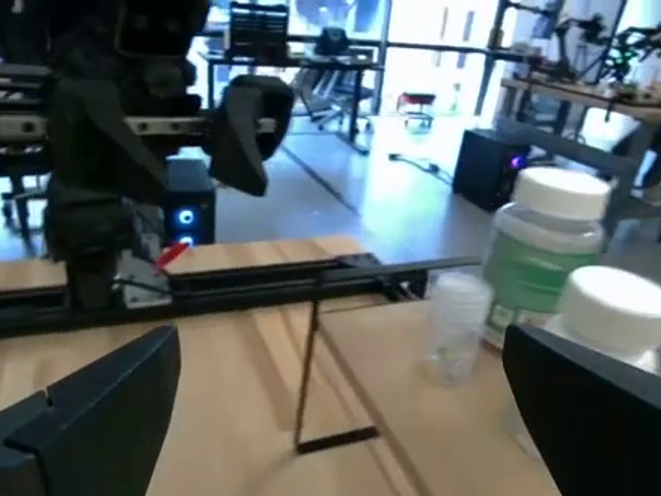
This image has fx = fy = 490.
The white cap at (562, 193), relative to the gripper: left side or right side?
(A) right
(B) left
A
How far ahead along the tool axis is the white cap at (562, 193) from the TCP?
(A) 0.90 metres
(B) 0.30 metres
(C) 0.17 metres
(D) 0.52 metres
C
